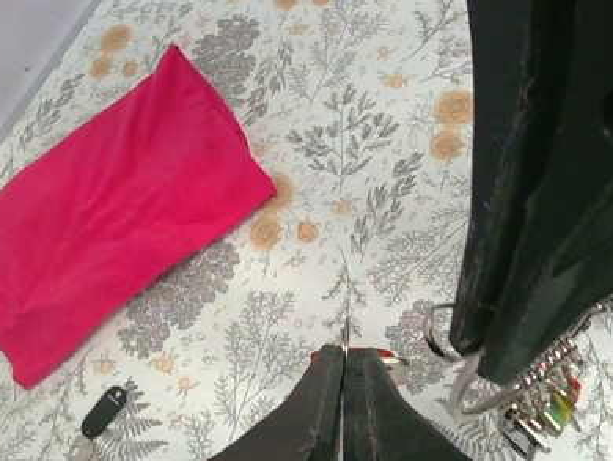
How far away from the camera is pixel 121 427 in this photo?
507 millimetres

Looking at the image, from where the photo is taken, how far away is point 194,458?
0.477 meters

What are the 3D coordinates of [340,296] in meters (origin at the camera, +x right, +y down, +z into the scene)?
(0.028, 0.055, 0.503)

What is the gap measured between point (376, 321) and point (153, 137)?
296mm

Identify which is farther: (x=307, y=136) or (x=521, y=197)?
(x=307, y=136)

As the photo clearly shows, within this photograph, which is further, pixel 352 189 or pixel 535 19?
pixel 352 189

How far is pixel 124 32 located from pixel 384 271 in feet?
1.428

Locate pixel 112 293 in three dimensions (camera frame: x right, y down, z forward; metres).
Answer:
(-0.169, 0.056, 0.548)

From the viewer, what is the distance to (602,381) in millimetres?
413

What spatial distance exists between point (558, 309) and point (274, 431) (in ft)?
0.269

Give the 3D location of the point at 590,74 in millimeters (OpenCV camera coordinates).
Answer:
(46, -25, 97)

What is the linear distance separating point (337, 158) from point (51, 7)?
417 mm

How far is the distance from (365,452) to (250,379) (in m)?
0.426

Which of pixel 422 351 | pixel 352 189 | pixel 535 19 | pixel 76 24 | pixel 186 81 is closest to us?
pixel 535 19

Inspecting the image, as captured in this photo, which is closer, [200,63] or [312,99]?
[312,99]

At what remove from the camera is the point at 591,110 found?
0.327 feet

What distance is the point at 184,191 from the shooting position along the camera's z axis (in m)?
0.577

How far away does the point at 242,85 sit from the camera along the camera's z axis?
639 millimetres

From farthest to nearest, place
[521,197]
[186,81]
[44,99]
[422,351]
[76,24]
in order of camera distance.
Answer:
1. [76,24]
2. [44,99]
3. [186,81]
4. [422,351]
5. [521,197]

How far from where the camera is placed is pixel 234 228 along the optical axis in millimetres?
562

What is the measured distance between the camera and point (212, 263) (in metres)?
0.553

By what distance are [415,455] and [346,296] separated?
42.5 cm

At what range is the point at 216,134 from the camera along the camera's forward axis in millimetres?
598
